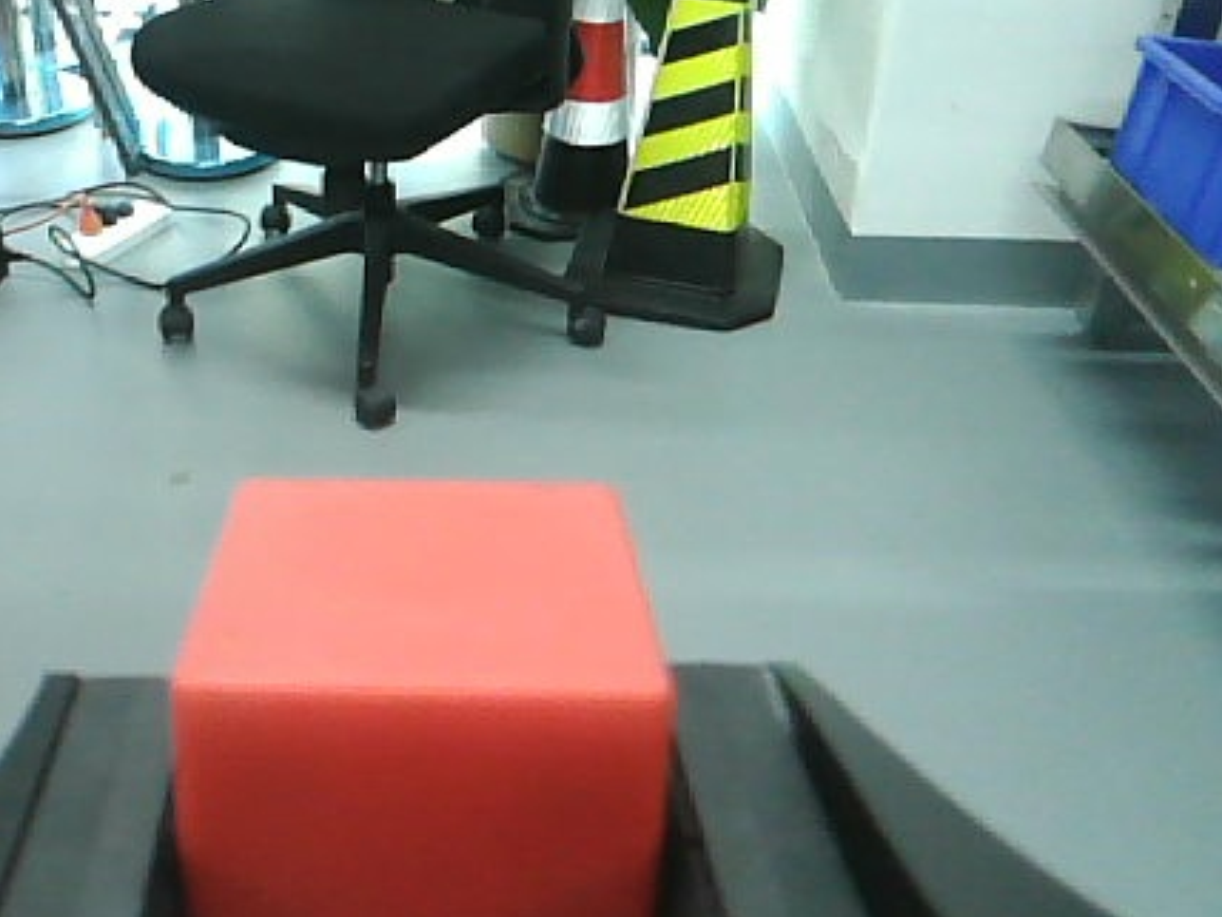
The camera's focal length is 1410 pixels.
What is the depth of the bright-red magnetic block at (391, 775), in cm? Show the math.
True size ≈ 3.1 cm
Opposite edges: (178, 771), (665, 782)
Apparent size = √((665 - 178)² + (782 - 771)²) = 487 px
Depth = focal length · true size / apparent size = 1410 · 3.1 / 487 = 9.0 cm
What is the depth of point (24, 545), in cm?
171.4
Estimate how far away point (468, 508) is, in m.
0.109
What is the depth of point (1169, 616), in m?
1.587
